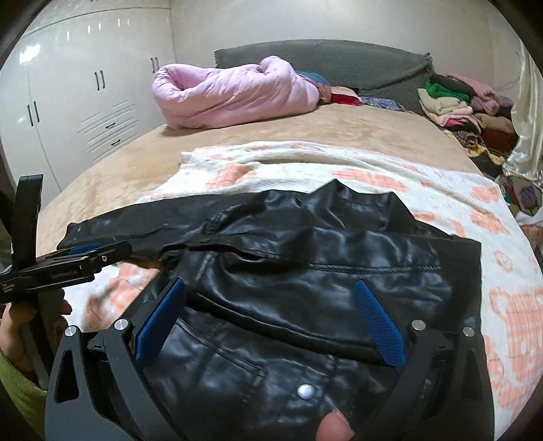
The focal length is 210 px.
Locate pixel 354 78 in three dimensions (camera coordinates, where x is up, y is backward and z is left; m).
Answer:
(1.281, -1.412, -0.745)

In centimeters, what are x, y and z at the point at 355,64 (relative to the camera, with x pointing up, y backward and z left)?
(141.0, -134.1, -76.0)

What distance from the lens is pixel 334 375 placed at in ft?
0.516

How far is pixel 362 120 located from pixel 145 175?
102.6 cm

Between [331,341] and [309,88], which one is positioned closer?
[331,341]

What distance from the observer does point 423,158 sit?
1.803 feet

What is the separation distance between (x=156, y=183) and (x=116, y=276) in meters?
0.336

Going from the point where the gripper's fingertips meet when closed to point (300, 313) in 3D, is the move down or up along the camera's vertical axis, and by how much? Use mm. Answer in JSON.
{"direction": "down", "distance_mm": 60}

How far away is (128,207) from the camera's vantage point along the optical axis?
0.404 metres

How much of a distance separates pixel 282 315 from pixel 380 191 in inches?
13.17

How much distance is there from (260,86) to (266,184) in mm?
664

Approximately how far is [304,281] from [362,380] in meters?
0.135

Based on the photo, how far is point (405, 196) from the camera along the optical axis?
0.381 metres

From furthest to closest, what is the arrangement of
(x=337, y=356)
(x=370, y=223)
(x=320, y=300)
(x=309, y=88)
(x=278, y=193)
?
1. (x=309, y=88)
2. (x=278, y=193)
3. (x=370, y=223)
4. (x=320, y=300)
5. (x=337, y=356)

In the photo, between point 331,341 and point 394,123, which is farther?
point 394,123

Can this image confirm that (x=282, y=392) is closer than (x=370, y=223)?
Yes

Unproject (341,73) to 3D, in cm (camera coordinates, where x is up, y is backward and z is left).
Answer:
(133.5, -143.5, -63.6)

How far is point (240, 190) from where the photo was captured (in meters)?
0.425

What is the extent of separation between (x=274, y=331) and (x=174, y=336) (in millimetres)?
114

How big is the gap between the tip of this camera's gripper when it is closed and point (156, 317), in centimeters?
7.5

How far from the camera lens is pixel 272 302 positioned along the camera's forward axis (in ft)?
0.716

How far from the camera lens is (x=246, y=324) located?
20.4cm

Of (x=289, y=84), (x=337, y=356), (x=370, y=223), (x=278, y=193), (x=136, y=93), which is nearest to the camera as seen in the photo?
(x=337, y=356)

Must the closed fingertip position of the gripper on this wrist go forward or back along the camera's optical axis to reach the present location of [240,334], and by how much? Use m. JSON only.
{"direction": "forward", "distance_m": 0.070}

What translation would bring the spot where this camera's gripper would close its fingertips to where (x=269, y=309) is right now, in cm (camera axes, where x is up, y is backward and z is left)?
(-5.6, -8.1, 0.2)

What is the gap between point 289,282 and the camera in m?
0.241

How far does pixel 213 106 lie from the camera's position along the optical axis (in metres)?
0.861
